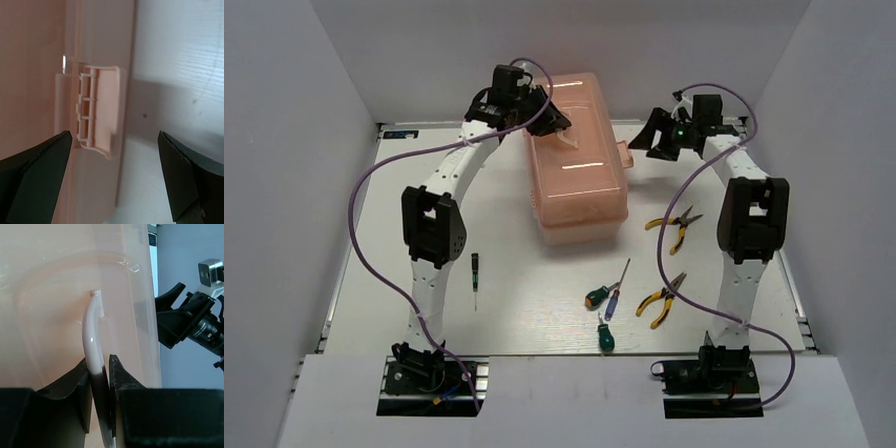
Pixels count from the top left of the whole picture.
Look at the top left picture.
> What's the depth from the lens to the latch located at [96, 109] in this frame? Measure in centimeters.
19.0 cm.
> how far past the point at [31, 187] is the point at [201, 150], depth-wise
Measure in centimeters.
12.3 cm.
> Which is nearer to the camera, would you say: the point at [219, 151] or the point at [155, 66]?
The point at [219, 151].
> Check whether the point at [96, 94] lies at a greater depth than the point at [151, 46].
No.
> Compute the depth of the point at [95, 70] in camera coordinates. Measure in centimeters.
18.6 cm.
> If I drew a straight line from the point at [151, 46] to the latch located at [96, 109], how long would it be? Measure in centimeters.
12.1 cm.
